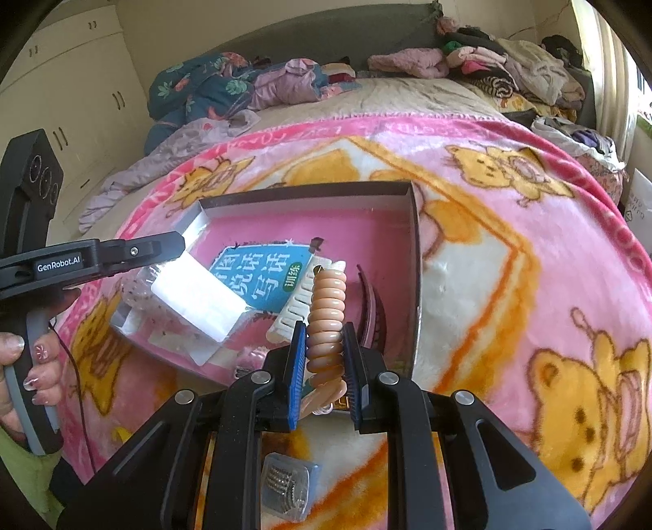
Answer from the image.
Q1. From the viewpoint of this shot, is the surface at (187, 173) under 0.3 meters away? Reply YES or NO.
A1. NO

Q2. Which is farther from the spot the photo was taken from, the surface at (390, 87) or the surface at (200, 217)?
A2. The surface at (390, 87) is more distant.

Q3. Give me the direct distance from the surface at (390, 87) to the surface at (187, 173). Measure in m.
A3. Straight line: 0.941 meters.

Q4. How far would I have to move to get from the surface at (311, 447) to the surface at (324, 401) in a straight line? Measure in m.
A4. 0.060 meters or so.

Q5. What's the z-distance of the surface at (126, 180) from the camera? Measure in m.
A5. About 0.766 meters from the camera.

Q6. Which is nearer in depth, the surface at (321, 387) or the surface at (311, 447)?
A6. Pretty sure it's the surface at (321, 387).

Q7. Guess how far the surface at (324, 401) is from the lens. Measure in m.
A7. Roughly 0.113 meters from the viewpoint.

